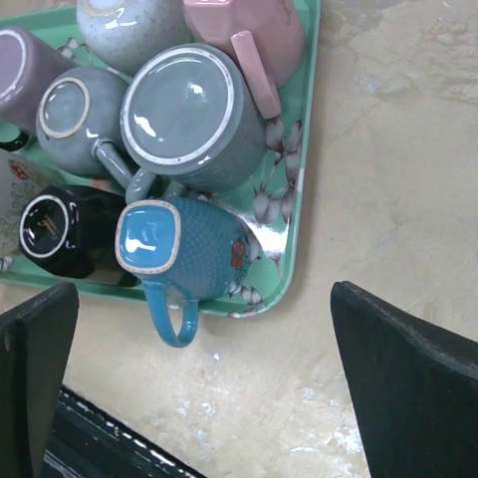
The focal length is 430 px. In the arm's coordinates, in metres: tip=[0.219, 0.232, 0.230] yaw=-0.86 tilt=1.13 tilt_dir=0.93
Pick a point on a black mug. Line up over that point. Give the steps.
Black mug: at (57, 229)
Spot straight below the gripper: (319, 310)
Error right in the image ~ -0.163 m
Error up in the image ~ 0.057 m
Image right, in the arm's axes = (cos(yaw), sin(yaw)) = (cos(-0.86), sin(-0.86)) = (0.652, -0.758)
Image up, in the arm's axes = (-sin(yaw), cos(yaw)) = (0.758, 0.652)
Move = error right * image right + error up * image up = -0.163 * (0.652, -0.758) + 0.057 * (0.758, 0.652) = (-0.063, 0.161) m
Target = tip + move = (0.219, 0.232) + (-0.063, 0.161) = (0.156, 0.393) m
Length of the move = sqrt((-0.063)**2 + 0.161**2) = 0.173 m
Lined up before moving (within 0.02 m)? 0.173 >= 0.02, so no
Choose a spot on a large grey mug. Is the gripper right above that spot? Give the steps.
Large grey mug: at (191, 115)
Spot straight below the gripper: (319, 310)
Error right in the image ~ -0.068 m
Error up in the image ~ 0.139 m
Image right, in the arm's axes = (cos(yaw), sin(yaw)) = (cos(-0.86), sin(-0.86)) = (0.652, -0.758)
Image up, in the arm's axes = (-sin(yaw), cos(yaw)) = (0.758, 0.652)
Move = error right * image right + error up * image up = -0.068 * (0.652, -0.758) + 0.139 * (0.758, 0.652) = (0.061, 0.142) m
Target = tip + move = (0.219, 0.232) + (0.061, 0.142) = (0.280, 0.374) m
Length of the move = sqrt(0.061**2 + 0.142**2) = 0.155 m
Lined up (within 0.02 m)? 0.155 >= 0.02, so no
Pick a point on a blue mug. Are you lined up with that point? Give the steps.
Blue mug: at (176, 244)
Spot straight below the gripper: (319, 310)
Error right in the image ~ -0.070 m
Error up in the image ~ 0.040 m
Image right, in the arm's axes = (cos(yaw), sin(yaw)) = (cos(-0.86), sin(-0.86)) = (0.652, -0.758)
Image up, in the arm's axes = (-sin(yaw), cos(yaw)) = (0.758, 0.652)
Move = error right * image right + error up * image up = -0.070 * (0.652, -0.758) + 0.040 * (0.758, 0.652) = (-0.015, 0.079) m
Target = tip + move = (0.219, 0.232) + (-0.015, 0.079) = (0.204, 0.311) m
Length of the move = sqrt((-0.015)**2 + 0.079**2) = 0.080 m
Lined up (within 0.02 m)? 0.080 >= 0.02, so no
